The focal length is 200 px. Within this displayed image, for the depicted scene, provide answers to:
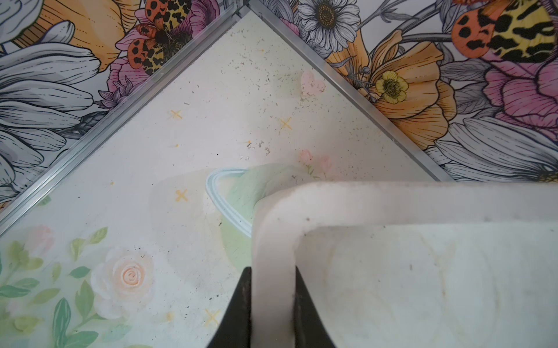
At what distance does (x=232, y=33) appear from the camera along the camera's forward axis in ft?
1.275

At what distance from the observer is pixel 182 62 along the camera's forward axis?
370 millimetres

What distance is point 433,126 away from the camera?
341 millimetres

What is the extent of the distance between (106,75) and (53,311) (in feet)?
1.128

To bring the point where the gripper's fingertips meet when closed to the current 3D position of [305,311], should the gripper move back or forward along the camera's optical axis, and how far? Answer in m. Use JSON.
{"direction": "back", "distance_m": 0.024}

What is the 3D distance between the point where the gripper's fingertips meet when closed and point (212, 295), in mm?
269

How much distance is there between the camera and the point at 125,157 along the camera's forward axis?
33.1 cm

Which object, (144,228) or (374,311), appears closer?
(374,311)

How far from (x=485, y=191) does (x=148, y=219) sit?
1.249 ft

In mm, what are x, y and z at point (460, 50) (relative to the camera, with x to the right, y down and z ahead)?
(234, -139, 245)

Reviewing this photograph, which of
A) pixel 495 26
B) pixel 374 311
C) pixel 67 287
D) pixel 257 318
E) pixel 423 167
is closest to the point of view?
pixel 257 318

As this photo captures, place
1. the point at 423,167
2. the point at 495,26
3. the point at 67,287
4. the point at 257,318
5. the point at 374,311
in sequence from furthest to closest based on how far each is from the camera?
the point at 423,167 → the point at 67,287 → the point at 495,26 → the point at 374,311 → the point at 257,318

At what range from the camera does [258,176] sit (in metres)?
0.342

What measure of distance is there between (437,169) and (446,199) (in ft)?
1.261

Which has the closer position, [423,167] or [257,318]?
[257,318]

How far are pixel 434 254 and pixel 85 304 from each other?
441 millimetres

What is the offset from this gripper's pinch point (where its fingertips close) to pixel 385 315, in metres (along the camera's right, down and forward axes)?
(0.066, 0.032, 0.021)

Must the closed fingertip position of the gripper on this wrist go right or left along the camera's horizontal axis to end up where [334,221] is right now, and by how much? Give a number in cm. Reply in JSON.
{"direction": "right", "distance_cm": 2.5}

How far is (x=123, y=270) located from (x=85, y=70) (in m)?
0.288

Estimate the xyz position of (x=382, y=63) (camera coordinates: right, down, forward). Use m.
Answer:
(0.180, -0.164, 0.325)

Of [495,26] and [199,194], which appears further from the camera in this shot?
[199,194]

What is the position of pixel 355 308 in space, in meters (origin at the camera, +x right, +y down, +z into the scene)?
(0.048, 0.077, 0.115)

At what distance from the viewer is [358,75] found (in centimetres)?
37.1

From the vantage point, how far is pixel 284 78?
380mm

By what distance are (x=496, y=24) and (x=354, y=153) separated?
0.711 feet

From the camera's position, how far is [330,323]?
0.371ft

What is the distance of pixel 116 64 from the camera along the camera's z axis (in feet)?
1.025
